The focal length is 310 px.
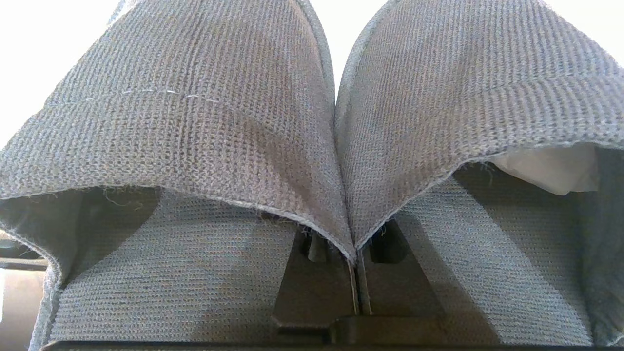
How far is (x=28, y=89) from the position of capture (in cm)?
47.0

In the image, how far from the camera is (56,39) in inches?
17.88

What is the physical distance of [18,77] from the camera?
1.529ft

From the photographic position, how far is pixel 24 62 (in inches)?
18.15

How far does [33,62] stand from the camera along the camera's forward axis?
1.515 feet

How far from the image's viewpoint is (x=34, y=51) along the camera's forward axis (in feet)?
1.503
